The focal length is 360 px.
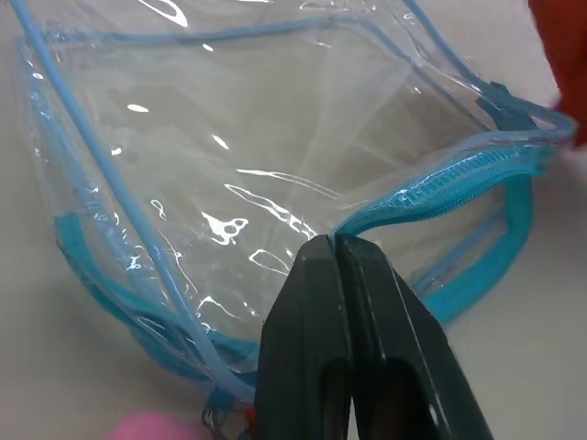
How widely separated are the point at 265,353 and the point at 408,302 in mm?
27

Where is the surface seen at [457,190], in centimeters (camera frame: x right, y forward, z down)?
(4.3, 9.4, -0.8)

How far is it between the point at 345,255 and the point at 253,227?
64 mm

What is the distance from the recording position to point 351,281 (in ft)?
0.23

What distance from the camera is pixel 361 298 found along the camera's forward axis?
2.57 inches

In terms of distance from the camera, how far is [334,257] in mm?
78

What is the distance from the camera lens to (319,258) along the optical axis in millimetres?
75

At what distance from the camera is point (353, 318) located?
0.215 ft

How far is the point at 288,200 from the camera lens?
149 mm

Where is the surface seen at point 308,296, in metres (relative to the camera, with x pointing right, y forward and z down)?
(0.003, 0.064, 0.013)

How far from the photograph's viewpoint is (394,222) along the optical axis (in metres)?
0.09

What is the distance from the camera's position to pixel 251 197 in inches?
5.65

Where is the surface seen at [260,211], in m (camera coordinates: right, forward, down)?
(-0.013, 0.141, -0.004)

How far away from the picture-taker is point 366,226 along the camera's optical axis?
0.09m
